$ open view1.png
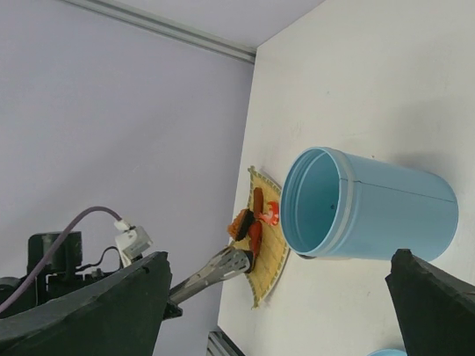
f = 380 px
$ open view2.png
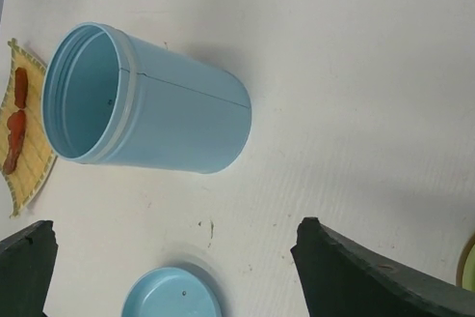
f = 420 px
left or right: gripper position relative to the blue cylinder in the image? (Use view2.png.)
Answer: right
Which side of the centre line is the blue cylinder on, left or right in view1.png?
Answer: right
